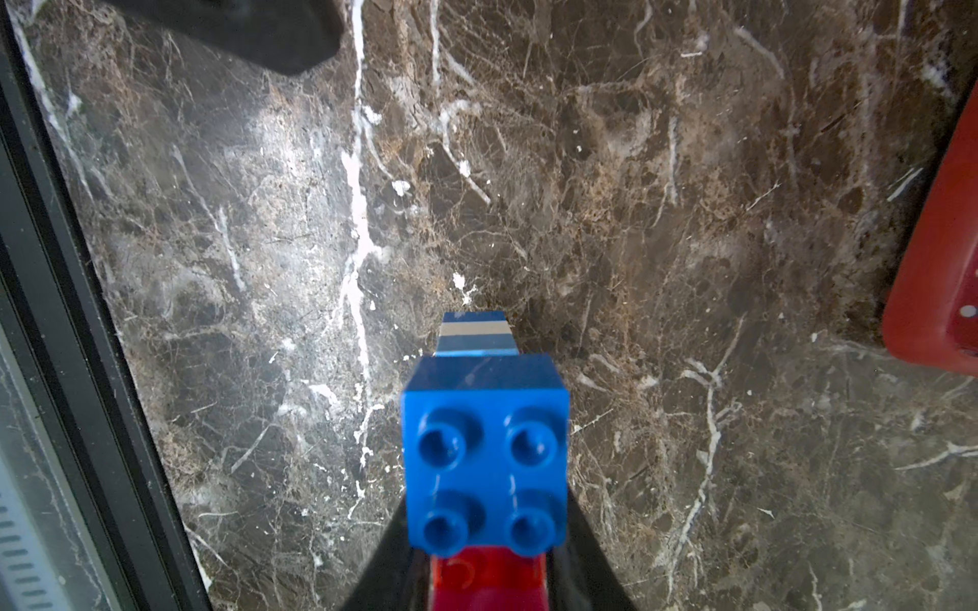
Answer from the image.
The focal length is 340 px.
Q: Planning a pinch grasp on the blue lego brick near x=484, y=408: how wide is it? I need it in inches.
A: approx. 1.2 in
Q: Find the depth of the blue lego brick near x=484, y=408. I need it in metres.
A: approx. 0.065 m
